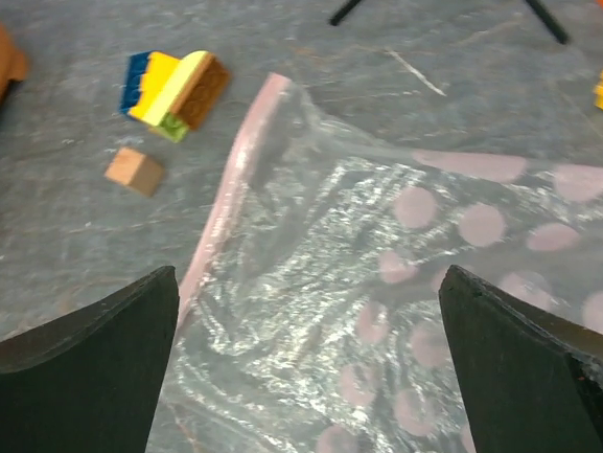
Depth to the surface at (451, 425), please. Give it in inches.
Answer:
9.7 in
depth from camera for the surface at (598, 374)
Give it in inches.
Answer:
2.6 in
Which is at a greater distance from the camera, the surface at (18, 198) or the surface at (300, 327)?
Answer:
the surface at (18, 198)
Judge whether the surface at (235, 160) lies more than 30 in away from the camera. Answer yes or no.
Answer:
no
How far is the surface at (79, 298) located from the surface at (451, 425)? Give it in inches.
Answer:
12.4 in
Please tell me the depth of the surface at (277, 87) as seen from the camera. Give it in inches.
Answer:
13.5 in
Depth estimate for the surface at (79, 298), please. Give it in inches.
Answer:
15.5 in
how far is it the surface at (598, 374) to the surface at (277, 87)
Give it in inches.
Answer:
12.2 in
